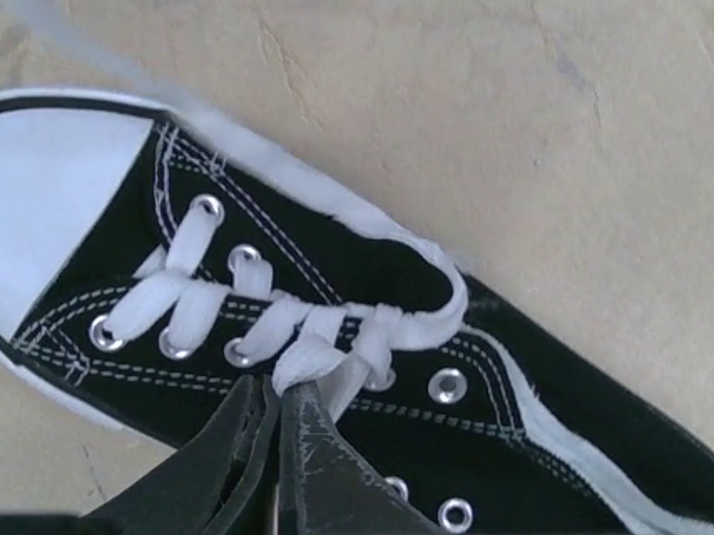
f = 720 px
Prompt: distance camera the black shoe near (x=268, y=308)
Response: Around 17.6cm.

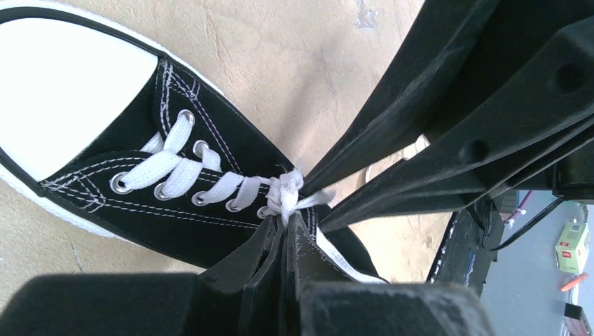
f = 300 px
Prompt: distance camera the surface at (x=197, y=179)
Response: Around 13.4cm.

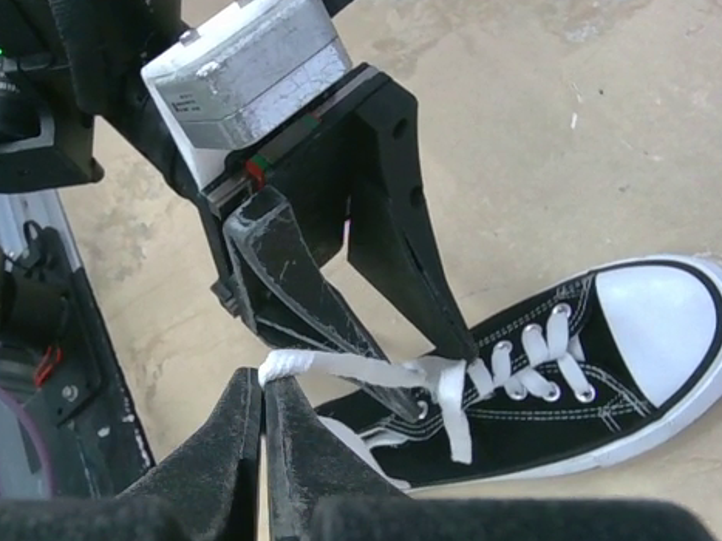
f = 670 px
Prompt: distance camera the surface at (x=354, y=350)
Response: Around 26.5cm.

